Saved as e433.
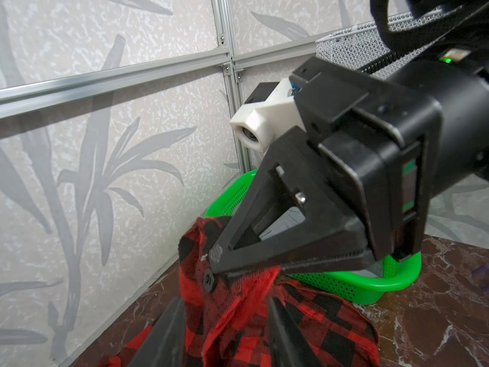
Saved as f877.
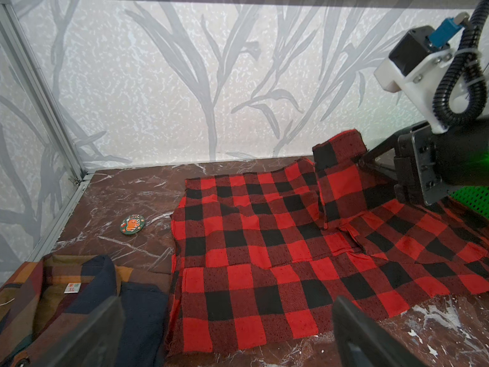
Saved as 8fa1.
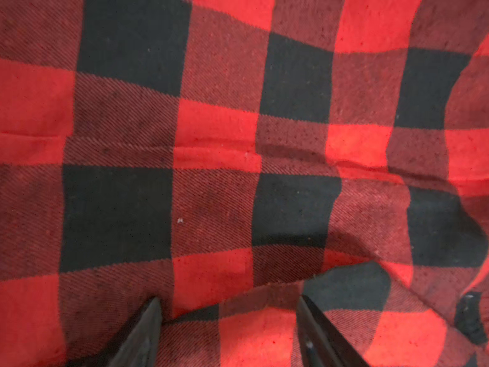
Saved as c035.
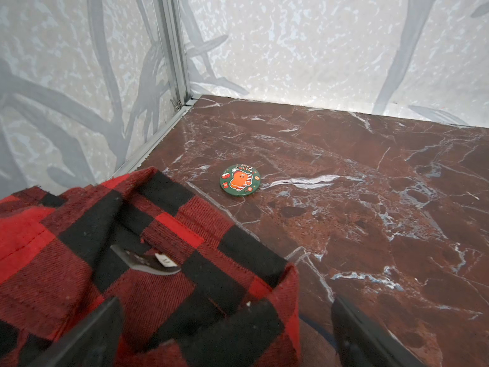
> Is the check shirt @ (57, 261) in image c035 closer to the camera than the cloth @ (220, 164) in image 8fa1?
no
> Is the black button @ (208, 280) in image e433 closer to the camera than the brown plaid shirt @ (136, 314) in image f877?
yes
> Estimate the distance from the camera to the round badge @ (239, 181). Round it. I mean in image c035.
10 inches
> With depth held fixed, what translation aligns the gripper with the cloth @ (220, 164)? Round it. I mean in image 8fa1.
left 0 inches, then up 2 inches
